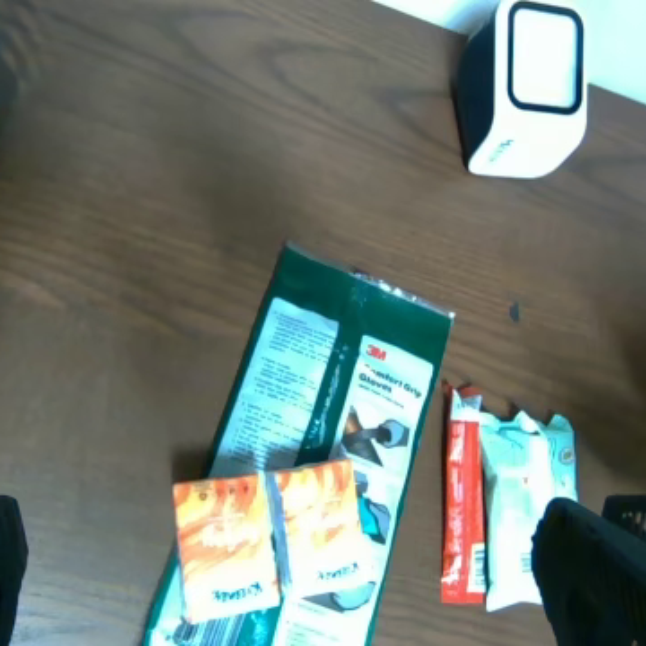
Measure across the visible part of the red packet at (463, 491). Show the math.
Physical size ≈ 14.7 cm
Edge pixels: (463, 388), (463, 603)
Apparent size = 603 - 388 = 215 px
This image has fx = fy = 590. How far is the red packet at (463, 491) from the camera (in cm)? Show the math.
Depth = focal length × physical size / apparent size = 590 × 14.7 / 215 = 40.3 cm
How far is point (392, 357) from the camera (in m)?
0.426
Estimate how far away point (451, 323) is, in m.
0.452
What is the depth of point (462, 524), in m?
0.400
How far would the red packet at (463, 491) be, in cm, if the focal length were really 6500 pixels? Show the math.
Depth = focal length × physical size / apparent size = 6500 × 14.7 / 215 = 444.4 cm
